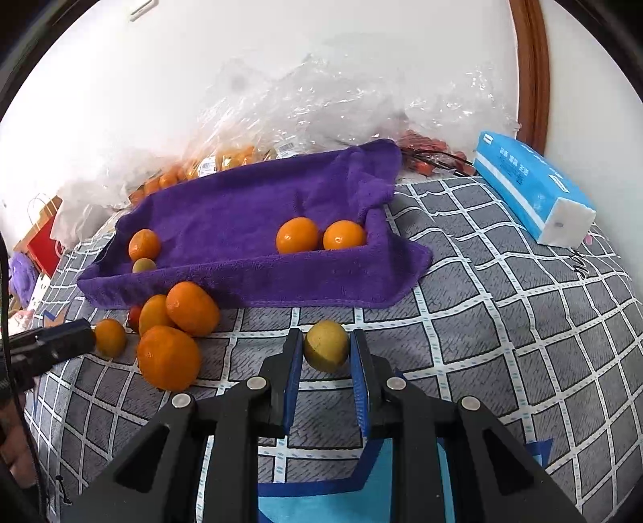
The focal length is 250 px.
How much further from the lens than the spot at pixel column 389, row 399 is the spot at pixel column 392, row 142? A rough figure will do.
About 21 cm.
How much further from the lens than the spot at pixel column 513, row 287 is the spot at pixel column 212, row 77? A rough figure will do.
About 19 cm.
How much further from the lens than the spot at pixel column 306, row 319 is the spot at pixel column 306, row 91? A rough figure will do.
About 13 cm.
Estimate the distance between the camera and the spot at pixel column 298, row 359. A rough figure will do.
About 10 cm.
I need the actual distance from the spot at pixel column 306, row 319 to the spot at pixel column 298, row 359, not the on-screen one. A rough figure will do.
About 6 cm.
